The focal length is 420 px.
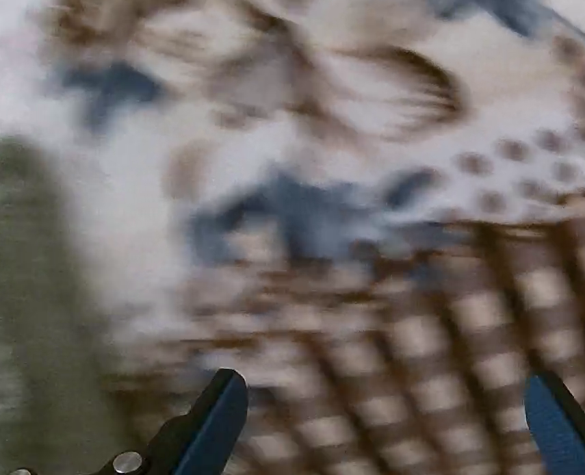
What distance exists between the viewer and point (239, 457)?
194mm

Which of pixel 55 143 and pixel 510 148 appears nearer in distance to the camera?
pixel 510 148

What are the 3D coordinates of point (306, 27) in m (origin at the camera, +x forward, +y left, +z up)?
(0.178, -0.003, 0.096)

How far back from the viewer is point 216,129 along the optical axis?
19.1cm

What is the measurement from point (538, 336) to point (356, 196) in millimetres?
101

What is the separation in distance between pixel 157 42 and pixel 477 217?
0.603 ft

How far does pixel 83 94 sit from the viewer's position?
21.4 cm

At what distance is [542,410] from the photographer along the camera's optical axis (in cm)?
8.7

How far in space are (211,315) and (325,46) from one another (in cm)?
13.2

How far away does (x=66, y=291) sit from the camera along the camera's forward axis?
214 mm

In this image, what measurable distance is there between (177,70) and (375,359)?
168 millimetres

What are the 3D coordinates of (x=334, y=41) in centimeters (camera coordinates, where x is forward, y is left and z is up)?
(17.5, -1.5, 8.8)

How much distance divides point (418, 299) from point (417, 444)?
0.070 meters

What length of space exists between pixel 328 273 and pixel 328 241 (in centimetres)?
1.3

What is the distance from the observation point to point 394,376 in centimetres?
17.5

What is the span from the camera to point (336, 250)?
0.590 ft

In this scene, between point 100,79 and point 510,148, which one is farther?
point 100,79

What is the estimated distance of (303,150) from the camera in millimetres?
181

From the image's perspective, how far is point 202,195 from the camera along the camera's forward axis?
0.193 m

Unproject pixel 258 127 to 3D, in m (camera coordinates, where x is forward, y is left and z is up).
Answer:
(0.186, 0.016, 0.049)
